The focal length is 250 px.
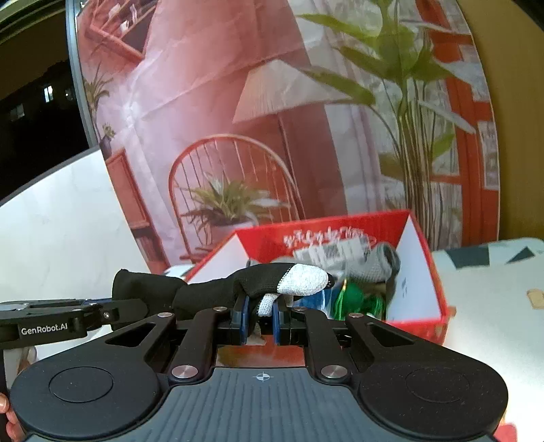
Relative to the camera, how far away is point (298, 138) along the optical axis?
1.799 ft

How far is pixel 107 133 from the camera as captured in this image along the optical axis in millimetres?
790

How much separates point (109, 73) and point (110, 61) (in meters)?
0.048

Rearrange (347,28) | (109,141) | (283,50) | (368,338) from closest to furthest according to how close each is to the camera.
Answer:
1. (368,338)
2. (347,28)
3. (283,50)
4. (109,141)

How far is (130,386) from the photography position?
0.046m

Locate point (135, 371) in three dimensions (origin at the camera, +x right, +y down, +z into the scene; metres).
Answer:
(-0.031, 0.034, 0.052)

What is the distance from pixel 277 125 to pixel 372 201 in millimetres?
283

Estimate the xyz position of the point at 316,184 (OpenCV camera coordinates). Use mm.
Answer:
(134, -125, 583)

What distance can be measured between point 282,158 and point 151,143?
0.440 m

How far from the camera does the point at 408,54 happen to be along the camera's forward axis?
0.353 meters

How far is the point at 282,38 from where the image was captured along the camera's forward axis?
0.443 m

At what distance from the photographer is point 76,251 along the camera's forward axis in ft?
3.310

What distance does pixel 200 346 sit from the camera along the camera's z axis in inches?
2.69

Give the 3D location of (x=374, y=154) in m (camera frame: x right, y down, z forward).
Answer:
(0.251, -0.181, 0.496)

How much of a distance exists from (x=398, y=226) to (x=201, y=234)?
0.609 meters

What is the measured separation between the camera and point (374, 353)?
0.061 meters

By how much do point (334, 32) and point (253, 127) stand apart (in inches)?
12.00

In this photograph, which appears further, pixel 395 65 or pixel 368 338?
pixel 395 65

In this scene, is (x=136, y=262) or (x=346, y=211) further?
(x=136, y=262)

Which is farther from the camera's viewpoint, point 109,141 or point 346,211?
point 109,141

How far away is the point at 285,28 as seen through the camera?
0.428 m

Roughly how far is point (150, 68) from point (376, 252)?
78.1 cm

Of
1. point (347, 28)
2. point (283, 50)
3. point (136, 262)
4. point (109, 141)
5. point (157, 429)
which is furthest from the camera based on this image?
point (136, 262)
